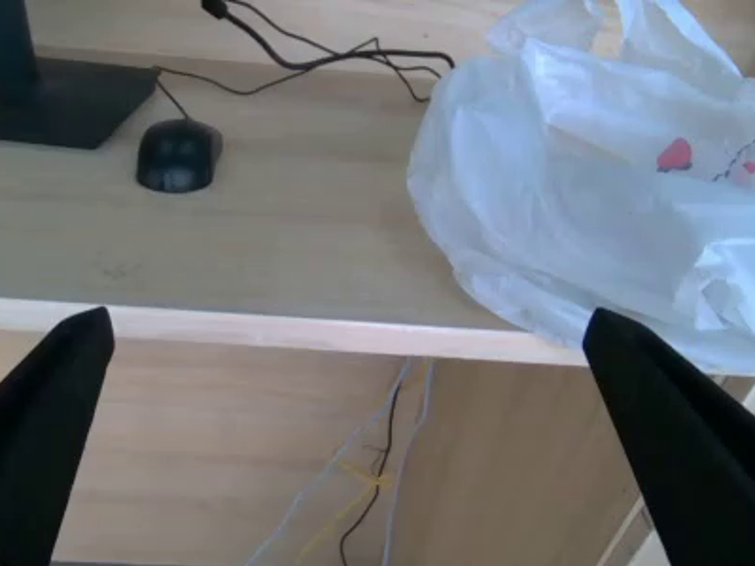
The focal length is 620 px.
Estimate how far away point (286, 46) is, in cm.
66.3
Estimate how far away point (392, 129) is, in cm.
53.2
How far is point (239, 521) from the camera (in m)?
1.100
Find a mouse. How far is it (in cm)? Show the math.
Location: (178, 158)
Edge pixels: (139, 155), (218, 155)
Size in the image = 218 - 139 = 79 px
Actual size ≈ 5.0 cm
Distance from the camera = focal length × actual size / size in the image = 620 × 5.0 / 79 = 39.2 cm
